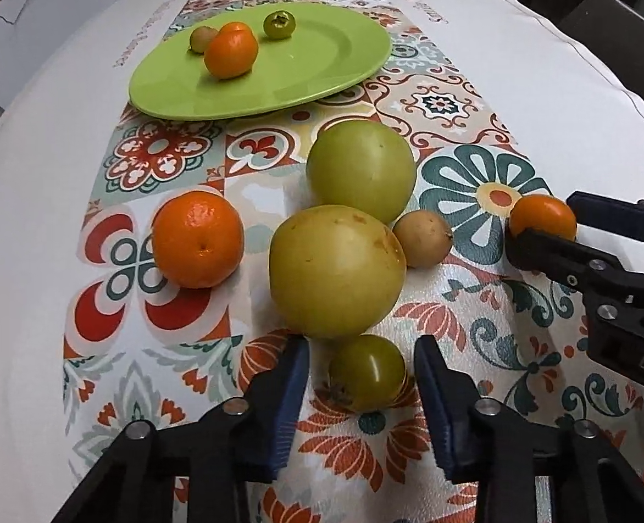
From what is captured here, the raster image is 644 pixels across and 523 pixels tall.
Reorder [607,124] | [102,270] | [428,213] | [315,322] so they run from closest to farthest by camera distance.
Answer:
[315,322], [428,213], [102,270], [607,124]

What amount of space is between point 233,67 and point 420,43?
0.18 m

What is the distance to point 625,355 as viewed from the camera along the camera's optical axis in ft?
0.22

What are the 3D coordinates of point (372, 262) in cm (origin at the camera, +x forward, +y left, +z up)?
(10.4, -1.6, 0.0)

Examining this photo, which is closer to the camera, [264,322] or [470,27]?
[264,322]

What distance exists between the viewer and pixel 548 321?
13.2 cm

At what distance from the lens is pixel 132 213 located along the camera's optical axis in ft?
0.57

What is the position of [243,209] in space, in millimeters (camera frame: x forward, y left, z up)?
(169, 41, 27)

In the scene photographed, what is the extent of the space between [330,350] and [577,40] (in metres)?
0.58

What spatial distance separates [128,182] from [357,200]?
0.15 metres

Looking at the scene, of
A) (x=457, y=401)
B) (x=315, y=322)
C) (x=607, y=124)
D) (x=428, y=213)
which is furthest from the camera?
(x=607, y=124)

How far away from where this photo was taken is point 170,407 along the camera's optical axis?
12.2cm

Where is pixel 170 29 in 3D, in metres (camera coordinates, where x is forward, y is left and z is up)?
(0.324, 0.204, 0.291)

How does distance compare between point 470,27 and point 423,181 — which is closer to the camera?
point 423,181

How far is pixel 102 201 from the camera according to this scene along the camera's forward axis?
18.0 centimetres

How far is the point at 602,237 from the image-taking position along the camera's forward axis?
15.4 centimetres

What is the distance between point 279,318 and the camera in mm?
140

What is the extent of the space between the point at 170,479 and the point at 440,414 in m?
0.07

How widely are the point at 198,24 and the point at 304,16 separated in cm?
11.0

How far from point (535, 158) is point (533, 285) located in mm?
101

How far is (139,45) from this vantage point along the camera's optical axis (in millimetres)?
308

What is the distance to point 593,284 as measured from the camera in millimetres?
92

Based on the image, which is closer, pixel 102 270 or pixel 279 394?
pixel 279 394
